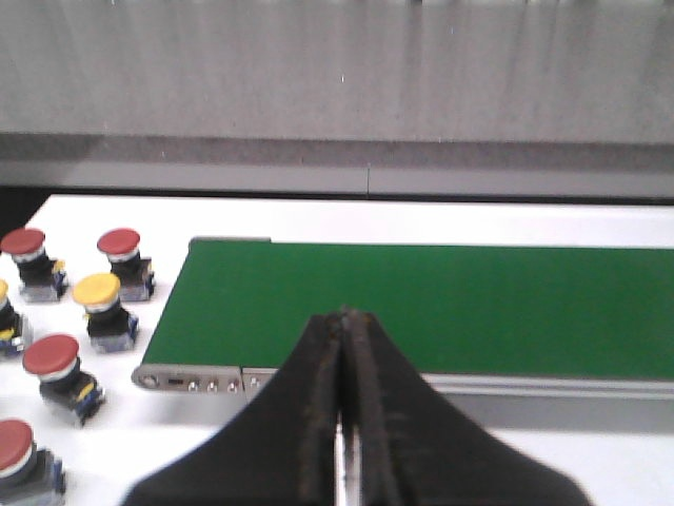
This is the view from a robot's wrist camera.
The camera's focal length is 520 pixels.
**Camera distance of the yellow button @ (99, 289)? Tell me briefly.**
43.7 cm from the camera.

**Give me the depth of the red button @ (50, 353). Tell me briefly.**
Roughly 38.4 cm.

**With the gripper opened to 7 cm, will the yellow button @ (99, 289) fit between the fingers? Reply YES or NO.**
YES

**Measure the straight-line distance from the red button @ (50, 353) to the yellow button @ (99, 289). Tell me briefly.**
Straight line: 6.8 cm.

